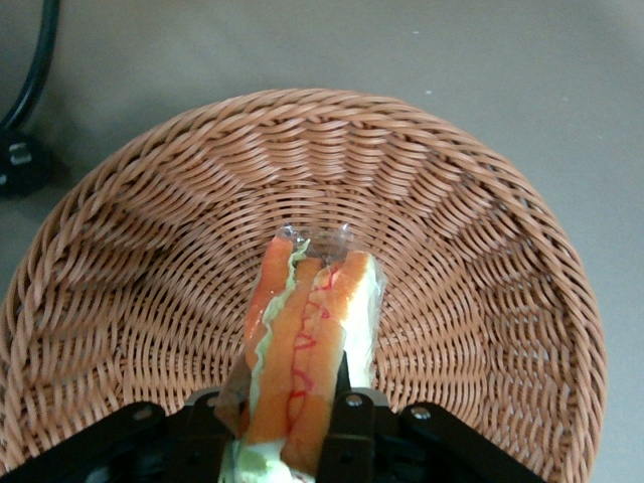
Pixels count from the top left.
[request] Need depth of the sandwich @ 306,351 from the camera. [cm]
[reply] approx. 13.0 cm
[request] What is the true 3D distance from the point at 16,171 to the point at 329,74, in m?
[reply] approx. 0.176 m
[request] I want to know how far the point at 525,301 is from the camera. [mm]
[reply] approx. 207 mm
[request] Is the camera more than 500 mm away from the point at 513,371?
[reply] no
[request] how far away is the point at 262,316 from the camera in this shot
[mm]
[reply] approx. 151 mm
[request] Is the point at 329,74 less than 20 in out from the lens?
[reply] yes
